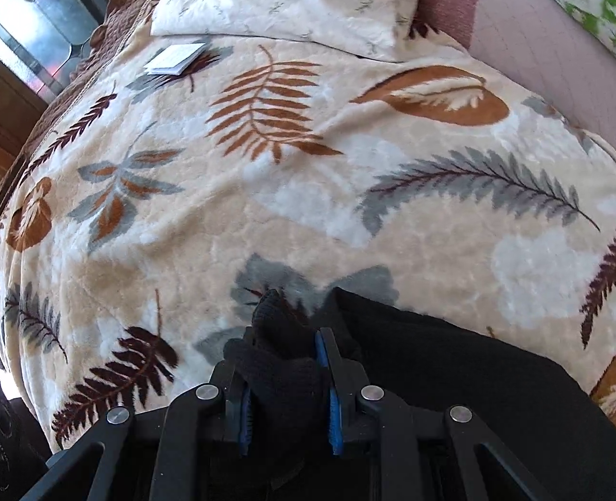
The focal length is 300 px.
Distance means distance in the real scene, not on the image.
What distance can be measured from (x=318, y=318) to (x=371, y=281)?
0.05 m

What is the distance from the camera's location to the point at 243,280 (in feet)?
0.71

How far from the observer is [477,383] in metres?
0.15

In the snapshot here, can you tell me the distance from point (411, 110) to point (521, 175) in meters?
0.12

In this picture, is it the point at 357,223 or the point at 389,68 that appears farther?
the point at 389,68

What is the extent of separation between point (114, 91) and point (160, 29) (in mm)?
128

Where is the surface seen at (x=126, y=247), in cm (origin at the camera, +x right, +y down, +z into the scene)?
(-15.8, -0.4, 22.2)

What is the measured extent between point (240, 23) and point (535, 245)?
40.6cm

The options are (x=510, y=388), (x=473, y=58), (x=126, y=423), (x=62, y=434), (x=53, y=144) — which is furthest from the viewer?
(x=53, y=144)

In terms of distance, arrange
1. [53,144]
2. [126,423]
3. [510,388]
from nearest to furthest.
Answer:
[126,423], [510,388], [53,144]

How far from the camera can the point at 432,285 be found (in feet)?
0.66

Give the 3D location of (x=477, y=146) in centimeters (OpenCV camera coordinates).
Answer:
(16.2, -9.8, 23.3)

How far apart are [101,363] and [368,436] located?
245 mm

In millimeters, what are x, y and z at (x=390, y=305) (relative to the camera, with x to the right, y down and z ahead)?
(59, 39, 201)

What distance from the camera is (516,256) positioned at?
19.9 cm

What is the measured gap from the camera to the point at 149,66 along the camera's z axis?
12.57 inches

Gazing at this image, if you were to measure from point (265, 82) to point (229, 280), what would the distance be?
218 millimetres

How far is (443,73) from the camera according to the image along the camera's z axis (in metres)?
0.27

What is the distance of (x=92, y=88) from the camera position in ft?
1.16

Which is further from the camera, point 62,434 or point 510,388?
point 62,434

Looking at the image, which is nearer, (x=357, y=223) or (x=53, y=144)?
(x=357, y=223)

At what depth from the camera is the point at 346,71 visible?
0.28 metres

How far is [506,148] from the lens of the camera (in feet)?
0.75
